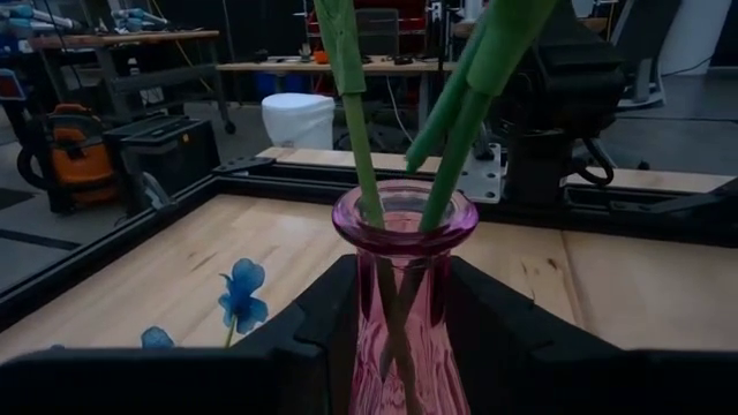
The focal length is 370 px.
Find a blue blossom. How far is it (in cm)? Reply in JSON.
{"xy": [155, 338], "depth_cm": 18.8}
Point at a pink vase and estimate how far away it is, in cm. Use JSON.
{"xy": [406, 374], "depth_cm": 10.1}
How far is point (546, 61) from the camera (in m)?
0.293
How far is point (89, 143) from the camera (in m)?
2.121
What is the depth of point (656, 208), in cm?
32.7
